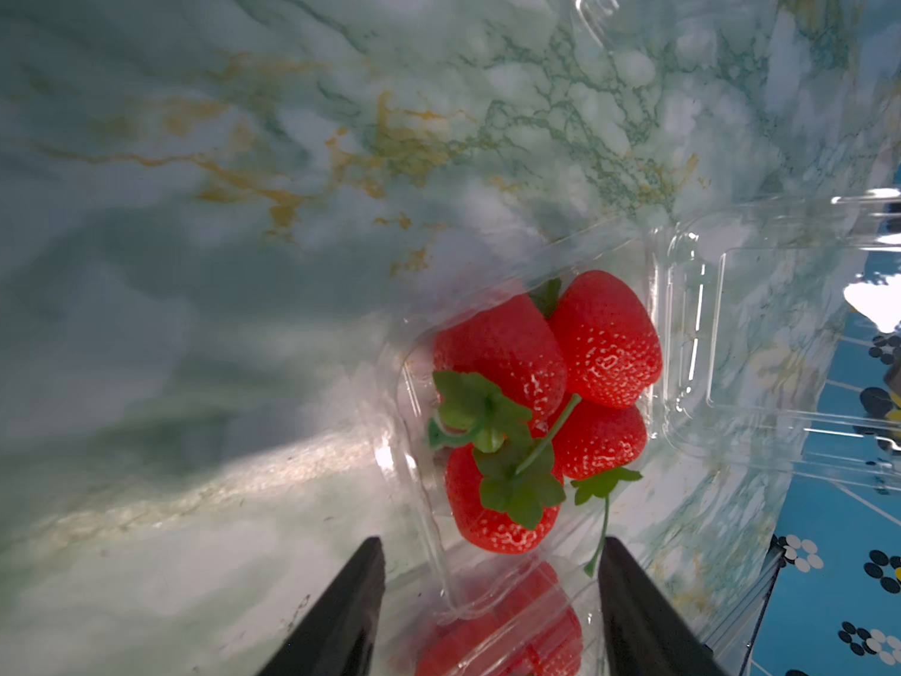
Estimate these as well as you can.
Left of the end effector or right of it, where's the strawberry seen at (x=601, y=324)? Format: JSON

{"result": "right"}

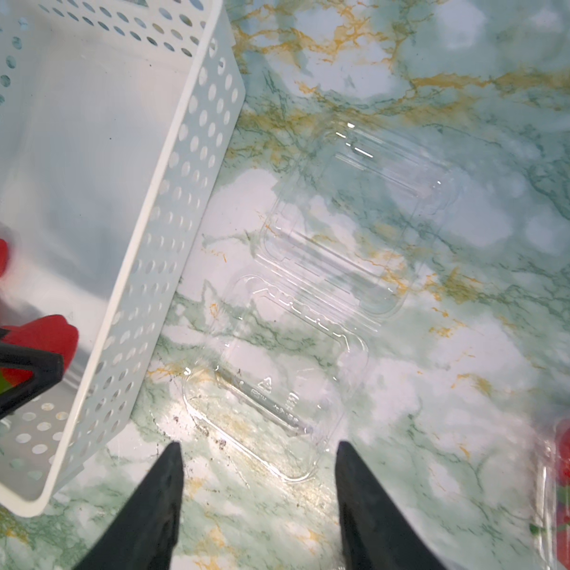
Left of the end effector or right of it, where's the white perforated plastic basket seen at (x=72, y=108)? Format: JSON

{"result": "left"}

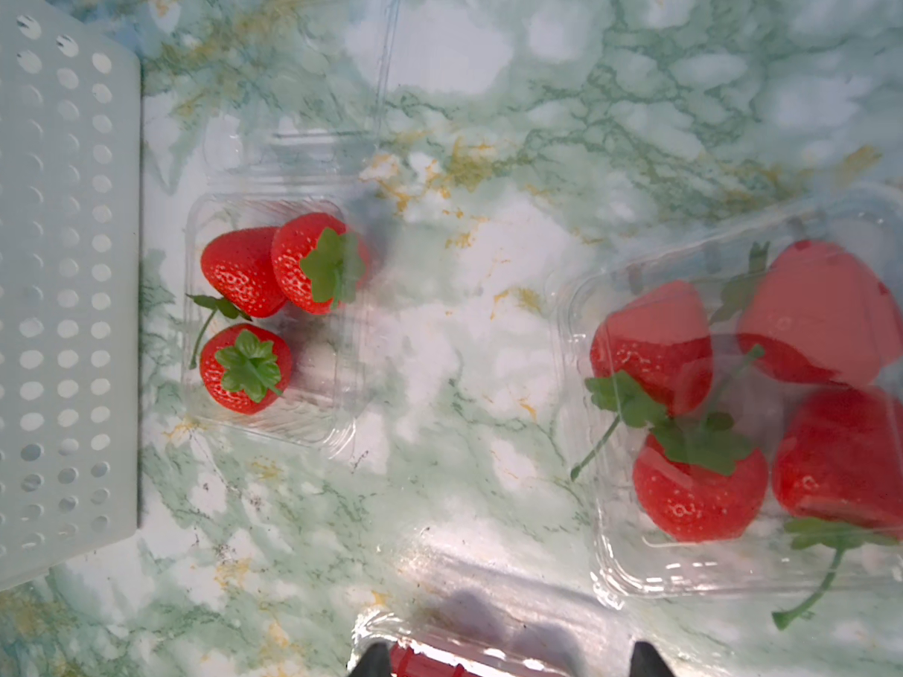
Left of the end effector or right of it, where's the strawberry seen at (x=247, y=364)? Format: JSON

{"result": "left"}

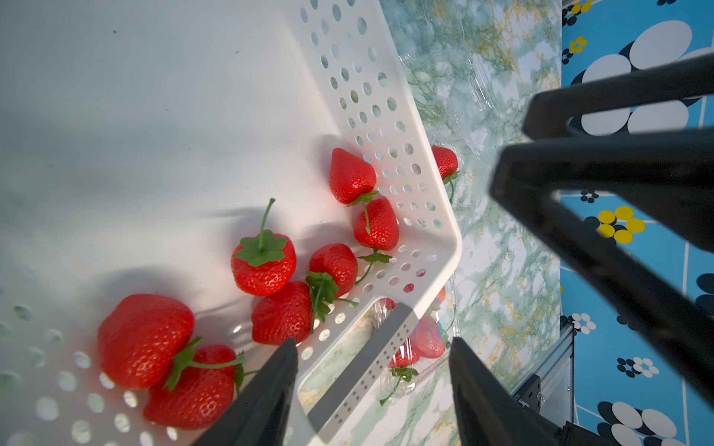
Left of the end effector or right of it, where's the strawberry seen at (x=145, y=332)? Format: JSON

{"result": "left"}

